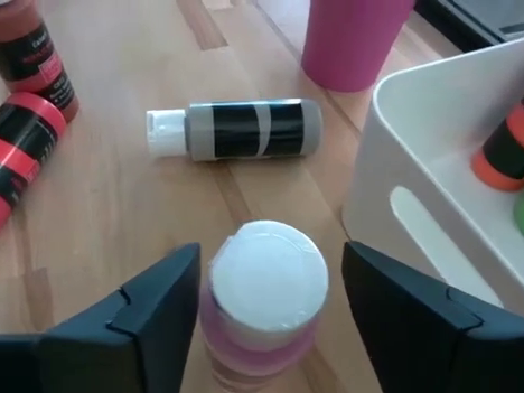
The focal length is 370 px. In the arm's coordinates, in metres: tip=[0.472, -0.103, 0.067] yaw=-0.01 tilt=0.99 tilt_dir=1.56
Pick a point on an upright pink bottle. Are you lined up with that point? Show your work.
Upright pink bottle: pixel (261, 301)
Where the gripper would land, going straight down: (280, 260)
Error right in the image ≈ -0.008 m
Error up in the image ≈ -0.020 m
Image right, in the arm's axes = (cos(yaw), sin(yaw)) = (cos(-0.01), sin(-0.01)) = (1.000, -0.010)
Image up, in the arm's axes = (-sin(yaw), cos(yaw)) = (0.010, 1.000)
Move = error right * image right + error up * image up = -0.008 * (1.000, -0.010) + (-0.020) * (0.010, 1.000) = (-0.008, -0.020) m
Target = tip + move = (0.472, -0.103) + (-0.008, -0.020) = (0.464, -0.123) m
Distance to move = sqrt((-0.008)^2 + (-0.020)^2) = 0.022 m
Lined up (within 0.02 m)? 0.022 >= 0.02, so no
